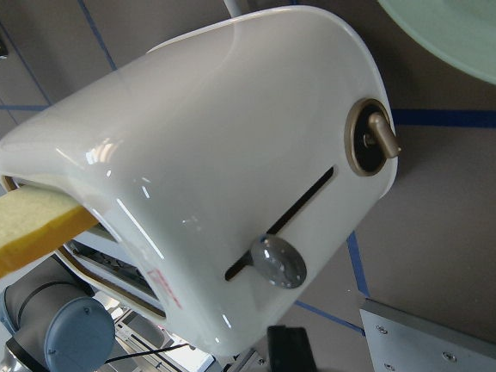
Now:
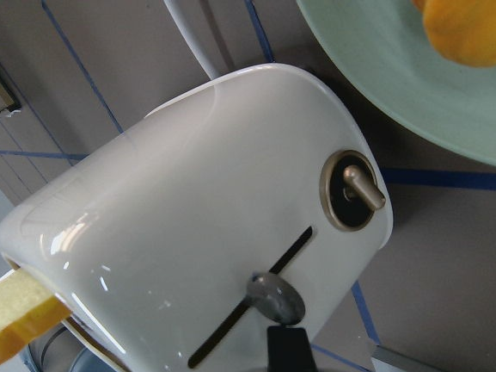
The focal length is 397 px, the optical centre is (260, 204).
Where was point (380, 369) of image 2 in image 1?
[367, 321]
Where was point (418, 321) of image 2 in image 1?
[410, 270]
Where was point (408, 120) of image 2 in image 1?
[435, 47]
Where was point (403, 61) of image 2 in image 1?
out of view
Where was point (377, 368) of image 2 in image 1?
[365, 321]
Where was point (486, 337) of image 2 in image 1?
[477, 282]
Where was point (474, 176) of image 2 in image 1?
[486, 115]
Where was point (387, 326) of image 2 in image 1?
[378, 277]
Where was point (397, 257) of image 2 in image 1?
[398, 204]
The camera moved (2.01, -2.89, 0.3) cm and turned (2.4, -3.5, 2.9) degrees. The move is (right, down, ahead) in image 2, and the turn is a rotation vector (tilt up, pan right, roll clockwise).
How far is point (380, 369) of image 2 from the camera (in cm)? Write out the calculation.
Match in image 1: (367, 321)
Lens distortion: small
Corrected for the turn = (367, 321) rotated by (-2.4, 3.5, -2.9) degrees = (402, 335)
Shift in y = 335 - 369 = -34 px
Pixels from centre = 335 - 204 = 131 px
Depth = (focal length · move down - pixels from centre · move ahead) / shift = (397 · (-2.89) - 131 · 0.3) / (-34) = (-1147.33 - 39.3) / (-34) = -1186.63 / (-34) = 34.9 cm
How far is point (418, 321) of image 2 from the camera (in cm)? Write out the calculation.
Match in image 1: (410, 270)
Lens distortion: small
Corrected for the turn = (410, 270) rotated by (-2.4, 3.5, -2.9) degrees = (443, 281)
Shift in y = 281 - 321 = -40 px
Pixels from centre = 281 - 204 = 77 px
Depth = (focal length · move down - pixels from centre · move ahead) / shift = (397 · (-2.89) - 77 · 0.3) / (-40) = (-1147.33 - 23.1) / (-40) = -1170.43 / (-40) = 29.3 cm
